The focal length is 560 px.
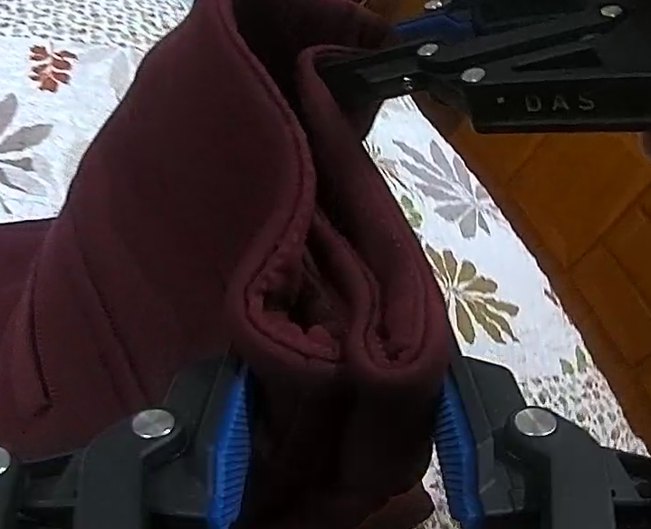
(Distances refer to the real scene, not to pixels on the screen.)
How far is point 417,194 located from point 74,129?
40.4cm

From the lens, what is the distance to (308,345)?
3.88 inches

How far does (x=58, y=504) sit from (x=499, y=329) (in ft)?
1.779

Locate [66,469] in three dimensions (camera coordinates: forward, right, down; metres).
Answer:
(0.077, -0.040, 0.034)

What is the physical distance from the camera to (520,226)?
174.6 cm

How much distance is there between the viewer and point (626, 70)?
0.129 meters

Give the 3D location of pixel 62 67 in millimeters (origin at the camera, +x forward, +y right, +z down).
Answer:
(521, -285, -200)

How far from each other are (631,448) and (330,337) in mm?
617

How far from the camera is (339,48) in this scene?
19.3 centimetres

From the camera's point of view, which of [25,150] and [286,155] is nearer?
[286,155]

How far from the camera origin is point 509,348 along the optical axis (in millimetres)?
552

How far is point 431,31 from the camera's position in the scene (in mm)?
194

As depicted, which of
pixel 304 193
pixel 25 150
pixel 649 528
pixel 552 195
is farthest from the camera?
pixel 552 195

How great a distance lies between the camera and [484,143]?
6.121 feet

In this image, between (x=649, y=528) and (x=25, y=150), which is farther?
(x=25, y=150)

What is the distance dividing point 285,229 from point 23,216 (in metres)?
0.361

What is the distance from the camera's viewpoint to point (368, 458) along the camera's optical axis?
113 millimetres
